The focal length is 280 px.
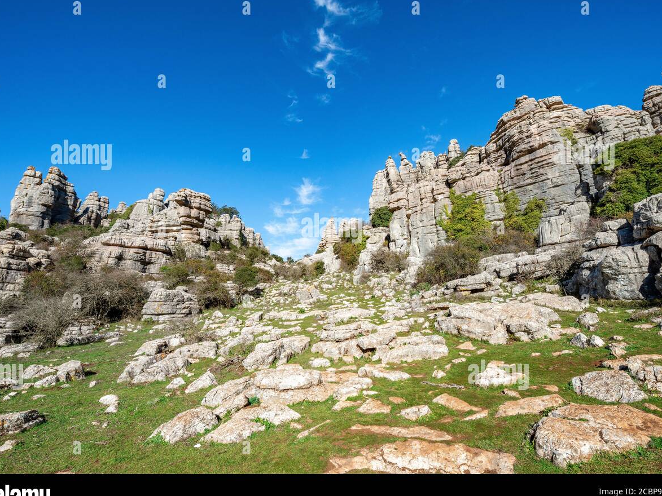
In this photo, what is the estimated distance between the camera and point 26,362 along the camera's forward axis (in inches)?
470

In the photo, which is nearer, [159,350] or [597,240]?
[159,350]

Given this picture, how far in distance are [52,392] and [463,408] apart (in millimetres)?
11798

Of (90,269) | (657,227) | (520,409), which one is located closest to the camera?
(520,409)

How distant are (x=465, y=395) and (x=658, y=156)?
30541 mm

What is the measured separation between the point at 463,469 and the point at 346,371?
16.8ft

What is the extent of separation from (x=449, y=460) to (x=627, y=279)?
46.4 ft

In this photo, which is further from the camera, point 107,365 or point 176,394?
point 107,365

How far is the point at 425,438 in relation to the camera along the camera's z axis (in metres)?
4.57

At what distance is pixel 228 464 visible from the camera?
446 cm

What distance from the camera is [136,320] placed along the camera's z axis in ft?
71.3

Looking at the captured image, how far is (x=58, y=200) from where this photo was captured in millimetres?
46557

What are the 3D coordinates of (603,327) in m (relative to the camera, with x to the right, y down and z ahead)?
(9.41, 2.77, 9.45)

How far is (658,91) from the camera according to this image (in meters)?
26.9

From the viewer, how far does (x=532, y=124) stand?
29.9 meters

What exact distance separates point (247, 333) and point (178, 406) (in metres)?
6.17

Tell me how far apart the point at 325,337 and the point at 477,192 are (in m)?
27.9

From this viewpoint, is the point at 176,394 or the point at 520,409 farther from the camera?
the point at 176,394

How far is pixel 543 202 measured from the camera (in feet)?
91.3

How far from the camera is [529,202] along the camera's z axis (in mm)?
28555

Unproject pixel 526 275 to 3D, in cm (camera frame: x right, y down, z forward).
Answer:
(1277, 185, 1791)

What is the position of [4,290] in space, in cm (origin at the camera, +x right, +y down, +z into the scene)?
(-2623, 345, 2218)
